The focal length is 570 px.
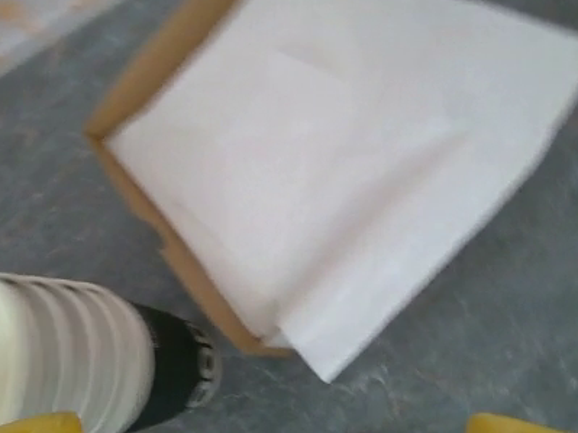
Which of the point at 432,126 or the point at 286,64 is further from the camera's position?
the point at 286,64

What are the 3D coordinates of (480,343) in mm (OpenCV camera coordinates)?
(107, 71, 318)

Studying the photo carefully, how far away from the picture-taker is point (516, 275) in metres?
0.319

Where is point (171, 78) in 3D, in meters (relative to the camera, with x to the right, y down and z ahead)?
(-0.087, -0.102, 0.420)

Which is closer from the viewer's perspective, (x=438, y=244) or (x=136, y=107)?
(x=438, y=244)

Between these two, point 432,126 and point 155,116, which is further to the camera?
point 155,116

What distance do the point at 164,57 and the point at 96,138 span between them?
0.076 metres

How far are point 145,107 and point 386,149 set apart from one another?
19.4 cm

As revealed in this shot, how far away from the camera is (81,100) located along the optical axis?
492 mm

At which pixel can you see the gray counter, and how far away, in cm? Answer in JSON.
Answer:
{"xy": [499, 306], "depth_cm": 31.9}

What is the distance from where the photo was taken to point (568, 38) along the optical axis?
257 mm

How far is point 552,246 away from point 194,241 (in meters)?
0.218

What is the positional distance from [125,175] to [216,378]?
0.155 m

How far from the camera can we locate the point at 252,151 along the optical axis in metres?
0.377

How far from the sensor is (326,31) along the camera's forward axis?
1.212ft

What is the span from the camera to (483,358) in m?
0.316

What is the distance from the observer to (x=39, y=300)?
239 millimetres

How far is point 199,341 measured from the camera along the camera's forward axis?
35.6 cm
